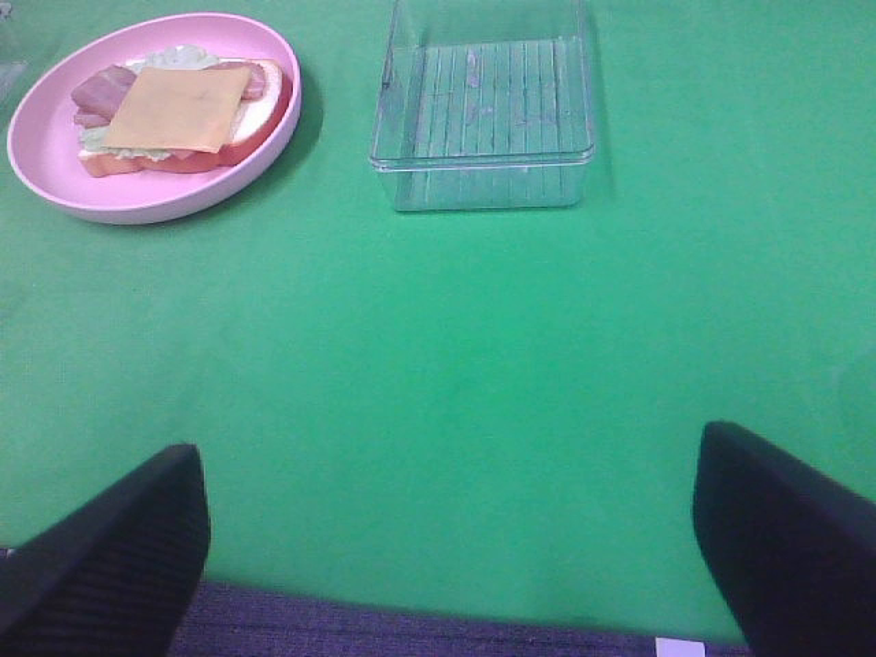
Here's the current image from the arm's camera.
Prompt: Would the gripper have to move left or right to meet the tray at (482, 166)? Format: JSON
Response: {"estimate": "right"}

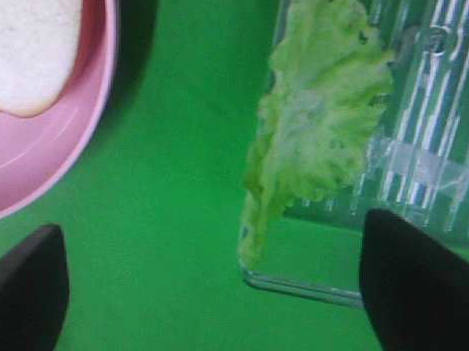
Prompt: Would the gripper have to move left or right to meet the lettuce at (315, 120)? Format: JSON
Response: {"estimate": "right"}

